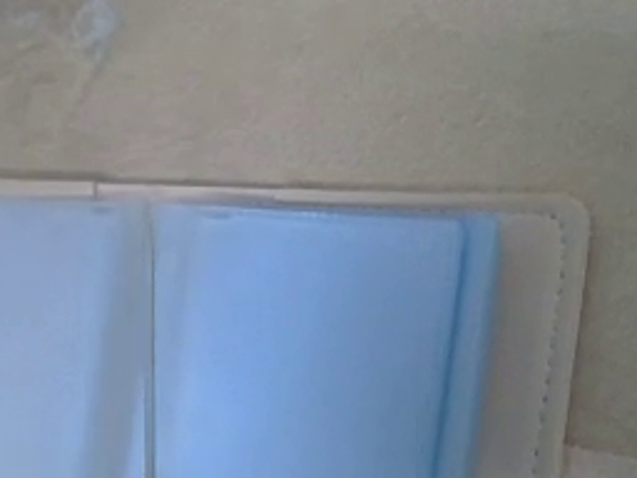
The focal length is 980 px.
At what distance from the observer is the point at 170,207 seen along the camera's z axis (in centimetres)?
20.5

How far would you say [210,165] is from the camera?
206 millimetres

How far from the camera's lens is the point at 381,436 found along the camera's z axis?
0.583 feet

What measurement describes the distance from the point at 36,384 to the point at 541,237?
110 mm

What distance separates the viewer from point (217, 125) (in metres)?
0.207

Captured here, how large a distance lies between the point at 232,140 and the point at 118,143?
29mm

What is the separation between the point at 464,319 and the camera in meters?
0.177

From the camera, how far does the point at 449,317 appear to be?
178mm

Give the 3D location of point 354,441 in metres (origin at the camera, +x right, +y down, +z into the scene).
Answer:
(0.006, 0.037, 0.179)

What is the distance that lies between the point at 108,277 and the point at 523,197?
8.6 cm

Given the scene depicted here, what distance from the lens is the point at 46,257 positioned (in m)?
0.216

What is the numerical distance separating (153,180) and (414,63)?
0.196 ft

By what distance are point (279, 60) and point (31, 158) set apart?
65 mm

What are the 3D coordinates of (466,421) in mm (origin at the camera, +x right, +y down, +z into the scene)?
(25, 32, 173)

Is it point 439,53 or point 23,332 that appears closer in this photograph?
point 439,53

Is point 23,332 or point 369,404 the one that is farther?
point 23,332

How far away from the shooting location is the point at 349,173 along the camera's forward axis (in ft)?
0.635

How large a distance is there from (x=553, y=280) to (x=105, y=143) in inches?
3.99

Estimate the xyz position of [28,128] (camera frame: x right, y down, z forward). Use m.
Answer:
(-0.069, -0.026, 0.228)

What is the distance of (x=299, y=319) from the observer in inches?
7.39
